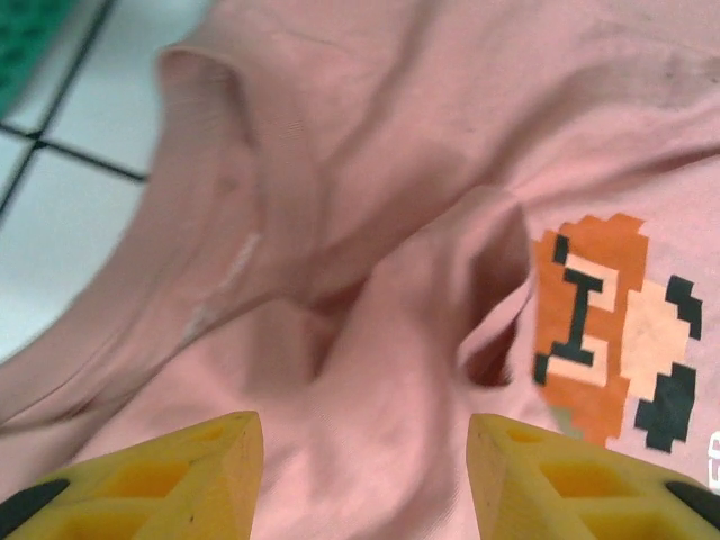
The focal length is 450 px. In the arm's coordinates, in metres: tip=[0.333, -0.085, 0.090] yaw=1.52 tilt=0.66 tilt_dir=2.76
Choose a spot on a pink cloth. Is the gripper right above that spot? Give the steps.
Pink cloth: pixel (398, 190)
Going straight down, the gripper lands at: (312, 393)
Gap right in the picture ≈ 0.035 m
Gap up in the picture ≈ 0.083 m
Picture right, in the arm's axes = (cos(yaw), sin(yaw)) = (cos(1.52), sin(1.52)) = (0.051, 0.999)
Picture up, in the arm's axes = (-sin(yaw), cos(yaw)) = (-0.999, 0.051)
Move = gap right × picture right + gap up × picture up = 0.035 × (0.051, 0.999) + 0.083 × (-0.999, 0.051) = (-0.081, 0.039) m
Goal = tip + move = (0.333, -0.085) + (-0.081, 0.039) = (0.252, -0.046) m
Distance to move = √((-0.081)² + 0.039²) = 0.090 m
Lined up (within 0.02 m)? 0.090 ≥ 0.02, so no
